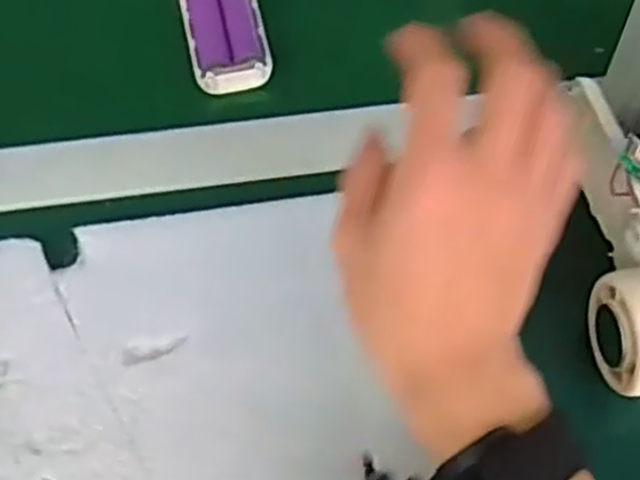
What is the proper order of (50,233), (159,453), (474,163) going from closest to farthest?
(474,163) → (159,453) → (50,233)

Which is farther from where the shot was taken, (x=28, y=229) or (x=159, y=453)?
(x=28, y=229)

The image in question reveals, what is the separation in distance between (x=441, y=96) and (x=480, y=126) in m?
0.018

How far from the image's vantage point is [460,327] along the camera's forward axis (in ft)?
0.950

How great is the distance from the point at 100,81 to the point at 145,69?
0.110 ft

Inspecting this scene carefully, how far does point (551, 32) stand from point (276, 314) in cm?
39.7

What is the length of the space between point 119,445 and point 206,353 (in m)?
0.057

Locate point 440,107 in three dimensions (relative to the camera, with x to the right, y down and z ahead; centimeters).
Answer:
(4.5, -4.8, 30.5)

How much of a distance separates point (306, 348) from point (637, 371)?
150 millimetres

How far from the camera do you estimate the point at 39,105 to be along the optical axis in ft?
1.953

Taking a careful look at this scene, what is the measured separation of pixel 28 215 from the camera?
0.439 m

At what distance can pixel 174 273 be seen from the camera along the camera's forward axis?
16.25 inches

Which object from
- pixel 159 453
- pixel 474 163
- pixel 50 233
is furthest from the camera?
pixel 50 233

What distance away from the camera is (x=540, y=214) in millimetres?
315

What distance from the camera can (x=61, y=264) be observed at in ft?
1.378

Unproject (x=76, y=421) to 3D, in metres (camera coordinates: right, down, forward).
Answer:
(-0.110, 0.083, 0.375)

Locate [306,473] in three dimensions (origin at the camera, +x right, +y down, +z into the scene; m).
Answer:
(-0.006, 0.104, 0.357)

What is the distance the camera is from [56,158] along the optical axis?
0.463 meters

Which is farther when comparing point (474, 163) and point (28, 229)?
point (28, 229)

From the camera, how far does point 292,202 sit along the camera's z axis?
1.399 feet

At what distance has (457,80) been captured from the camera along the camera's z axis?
1.015 feet

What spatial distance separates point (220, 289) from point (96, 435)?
0.296ft
